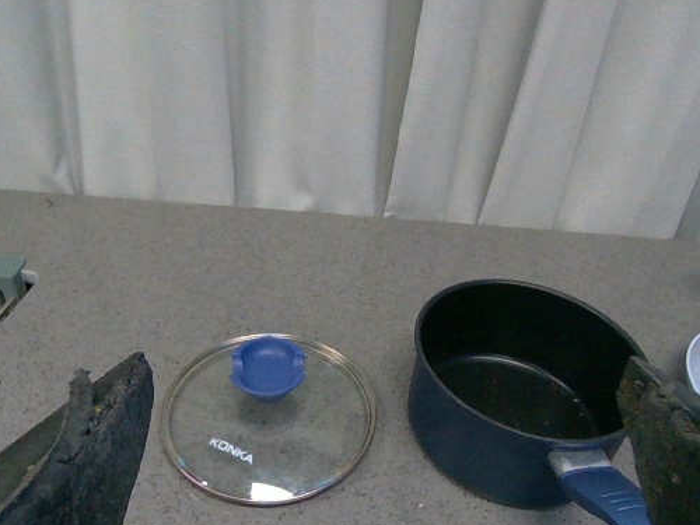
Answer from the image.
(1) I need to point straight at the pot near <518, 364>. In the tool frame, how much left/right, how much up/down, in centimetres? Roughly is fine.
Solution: 16 centimetres right, then 26 centimetres down
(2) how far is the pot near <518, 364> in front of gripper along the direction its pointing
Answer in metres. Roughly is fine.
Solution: 0.31 metres
